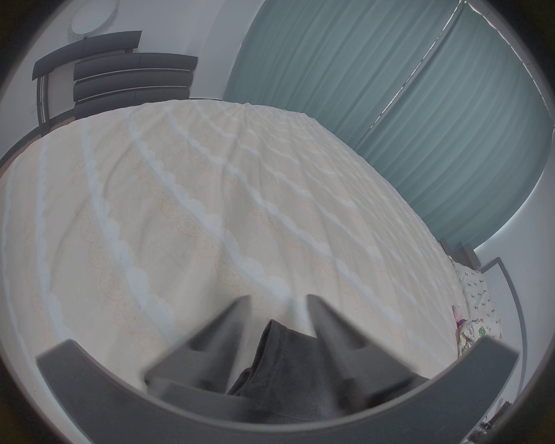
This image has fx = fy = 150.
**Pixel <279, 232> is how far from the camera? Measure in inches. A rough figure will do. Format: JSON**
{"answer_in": 6}

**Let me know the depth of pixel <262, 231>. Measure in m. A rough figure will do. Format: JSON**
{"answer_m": 0.16}

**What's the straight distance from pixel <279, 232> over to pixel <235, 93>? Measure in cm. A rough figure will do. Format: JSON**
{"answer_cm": 220}

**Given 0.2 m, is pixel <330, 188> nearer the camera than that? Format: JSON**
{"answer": false}

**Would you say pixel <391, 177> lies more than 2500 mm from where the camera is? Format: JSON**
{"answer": false}

